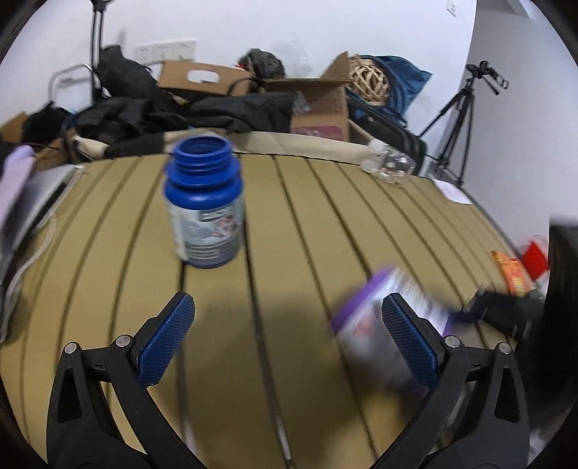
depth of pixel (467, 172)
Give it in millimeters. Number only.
1712
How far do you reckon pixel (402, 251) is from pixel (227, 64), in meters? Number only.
0.825
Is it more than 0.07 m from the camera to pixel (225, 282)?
yes
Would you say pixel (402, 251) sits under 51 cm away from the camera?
yes
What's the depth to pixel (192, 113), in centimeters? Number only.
34.9
